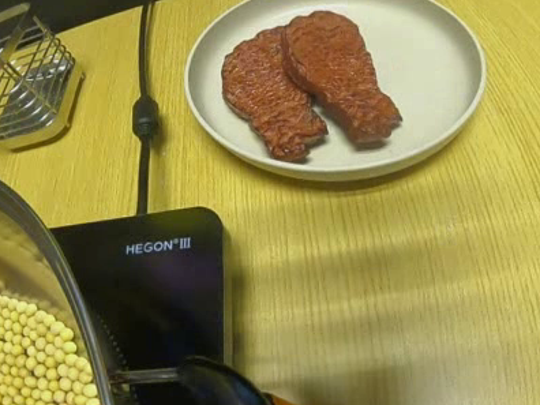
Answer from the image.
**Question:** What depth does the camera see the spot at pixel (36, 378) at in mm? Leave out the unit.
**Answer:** 157

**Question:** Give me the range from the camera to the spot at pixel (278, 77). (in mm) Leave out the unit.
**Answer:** 280

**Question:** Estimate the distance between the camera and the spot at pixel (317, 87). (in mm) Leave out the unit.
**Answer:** 259

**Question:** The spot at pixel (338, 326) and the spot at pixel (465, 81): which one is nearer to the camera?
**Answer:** spot at pixel (338, 326)

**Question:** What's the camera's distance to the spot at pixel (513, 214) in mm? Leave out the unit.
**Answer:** 220

